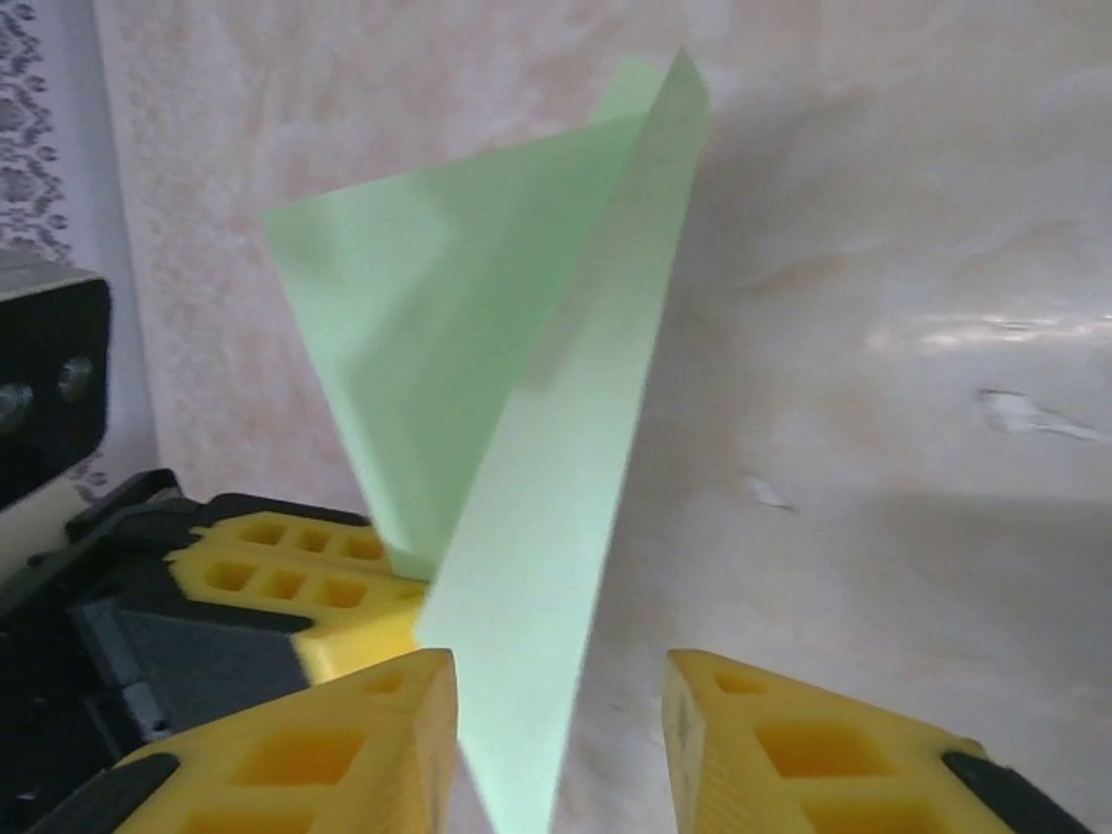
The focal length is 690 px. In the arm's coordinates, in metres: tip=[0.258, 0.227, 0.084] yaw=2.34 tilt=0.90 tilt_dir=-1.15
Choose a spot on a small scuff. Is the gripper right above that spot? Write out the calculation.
Small scuff: at (1013, 412)
Where the gripper would land: (833, 552)
Error right in the image ≈ 0.029 m
Error up in the image ≈ 0.033 m
Image right, in the arm's axes = (cos(yaw), sin(yaw)) = (cos(2.34), sin(2.34)) = (-0.696, 0.718)
Image up, in the arm's axes = (-sin(yaw), cos(yaw)) = (-0.718, -0.696)
Move = error right × image right + error up × image up = 0.029 × (-0.696, 0.718) + 0.033 × (-0.718, -0.696) = (-0.044, -0.002) m
Target = tip + move = (0.258, 0.227) + (-0.044, -0.002) = (0.214, 0.225) m
Distance to move = √((-0.044)² + (-0.002)²) = 0.044 m
Lined up (within 0.02 m)? 0.044 ≥ 0.02, so no
